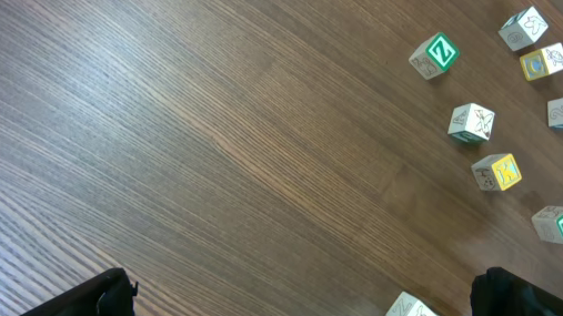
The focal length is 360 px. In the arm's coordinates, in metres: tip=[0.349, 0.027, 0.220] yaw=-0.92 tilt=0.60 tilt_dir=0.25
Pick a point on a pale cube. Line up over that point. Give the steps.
Pale cube: pixel (471, 119)
Going straight down, the gripper lands at: (237, 221)
Error right in the image ≈ 0.224 m
Error up in the image ≈ 0.101 m
Image right, in the arm's axes = (cos(yaw), sin(yaw)) = (cos(-0.92), sin(-0.92)) = (0.606, -0.796)
Image up, in the arm's axes = (-sin(yaw), cos(yaw)) = (0.796, 0.606)
Move = error right × image right + error up × image up = 0.224 × (0.606, -0.796) + 0.101 × (0.796, 0.606) = (0.216, -0.117) m
New position = tip + move = (0.349, 0.027) + (0.216, -0.117) = (0.565, -0.090) m
Distance to move = √(0.216² + (-0.117)²) = 0.246 m
Lined up to begin with (within 0.02 m)? 0.246 ≥ 0.02, so no
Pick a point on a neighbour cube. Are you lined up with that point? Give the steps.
Neighbour cube: pixel (525, 26)
Going straight down, the gripper lands at: (237, 221)
Error right in the image ≈ 0.297 m
Error up in the image ≈ 0.209 m
Image right, in the arm's axes = (cos(yaw), sin(yaw)) = (cos(-0.92), sin(-0.92)) = (0.606, -0.796)
Image up, in the arm's axes = (-sin(yaw), cos(yaw)) = (0.796, 0.606)
Move = error right × image right + error up × image up = 0.297 × (0.606, -0.796) + 0.209 × (0.796, 0.606) = (0.346, -0.110) m
New position = tip + move = (0.349, 0.027) + (0.346, -0.110) = (0.695, -0.083) m
Distance to move = √(0.346² + (-0.110)²) = 0.363 m
Lined up (within 0.02 m)? 0.363 ≥ 0.02, so no
